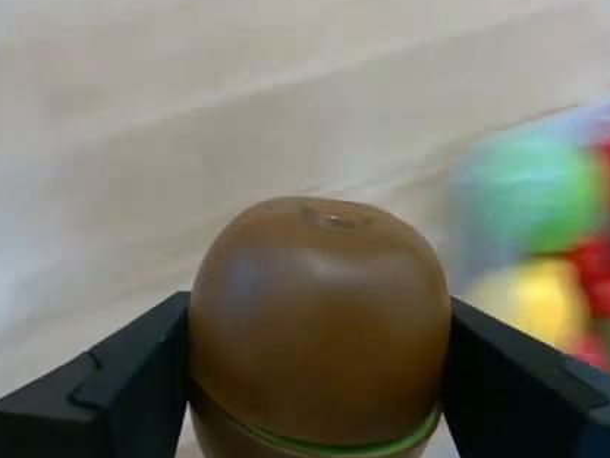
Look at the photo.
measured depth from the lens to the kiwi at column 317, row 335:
3.1 inches
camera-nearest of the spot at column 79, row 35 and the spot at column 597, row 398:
the spot at column 597, row 398
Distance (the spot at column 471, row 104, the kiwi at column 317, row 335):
6.6 inches
